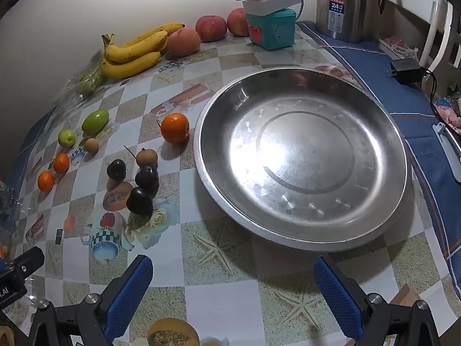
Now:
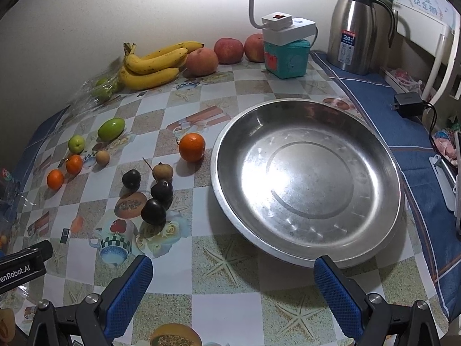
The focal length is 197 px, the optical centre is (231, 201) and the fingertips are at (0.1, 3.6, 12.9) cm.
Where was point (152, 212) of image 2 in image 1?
[138, 202]
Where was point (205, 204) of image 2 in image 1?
[193, 187]
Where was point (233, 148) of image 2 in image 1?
[218, 124]
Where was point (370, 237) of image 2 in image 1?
[376, 212]
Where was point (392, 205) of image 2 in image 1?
[398, 175]
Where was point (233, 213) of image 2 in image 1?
[221, 194]
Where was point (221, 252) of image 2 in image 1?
[212, 238]
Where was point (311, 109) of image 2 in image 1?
[302, 76]
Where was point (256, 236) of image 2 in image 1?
[248, 219]
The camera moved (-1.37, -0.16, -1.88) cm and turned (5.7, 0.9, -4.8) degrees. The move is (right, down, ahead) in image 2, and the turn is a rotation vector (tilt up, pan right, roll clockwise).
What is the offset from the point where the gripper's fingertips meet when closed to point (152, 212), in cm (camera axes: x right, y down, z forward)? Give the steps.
In image 1: (138, 202)
Lens distortion: too large to triangulate
Estimated depth ≈ 20.1 cm
Right of the camera ≈ -8.6 cm
Down from the camera ≈ 1.2 cm
From the fingertips = (right, down, depth) − fingertips = (-8.6, 1.2, 20.1) − (0.1, 3.6, 12.9) = (-8.7, -2.4, 7.2) cm
Between the fingers? no
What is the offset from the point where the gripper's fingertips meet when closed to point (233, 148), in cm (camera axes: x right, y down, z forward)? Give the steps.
In image 1: (218, 124)
Lens distortion: small
Corrected for the turn = (218, 124) rotated by (-5.7, -0.9, 4.8) degrees = (221, 145)
Disparity in x = 221 − 233 = -12 px
Pixels from centre = 221 − 231 = -10 px
Depth = (focal length × move right − pixels from centre × move ahead) ÷ disparity = (197 × (-1.37) − (-10) × (-1.88)) ÷ (-12) = (-269.89 − 18.8) ÷ (-12) = -288.69 ÷ (-12) = 24.1 cm
Right of the camera = (x − centre x) × depth ÷ focal length = (233 − 231) × 24.1 ÷ 197 = 0.2 cm
Down from the camera = (y − centre y) × depth ÷ focal length = (148 − 201) × 24.1 ÷ 197 = -6.5 cm
From the fingertips = (right, down, depth) − fingertips = (0.2, -6.5, 24.1) − (0.1, 3.6, 12.9) = (0.1, -10.1, 11.2) cm
Between the fingers? no
